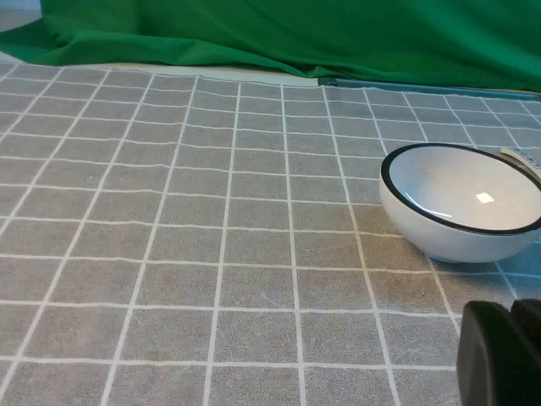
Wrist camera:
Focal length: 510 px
How much farther into the scene does the point at (418, 261) lie than the point at (436, 347) in centimeters?

6.1 cm

is the camera less than 40 cm away from the point at (426, 317)

yes

Distance of the point at (497, 171) from the lens in centimeters?

36.3 cm

Give the depth of the point at (20, 76) relative to the camera. Give it in centimeters.

54.3 cm

does the point at (540, 57) exceed 33 cm in distance from the camera

yes

Where along the depth axis is the point at (38, 320), counting from the camera in centimeters?

28.4 cm

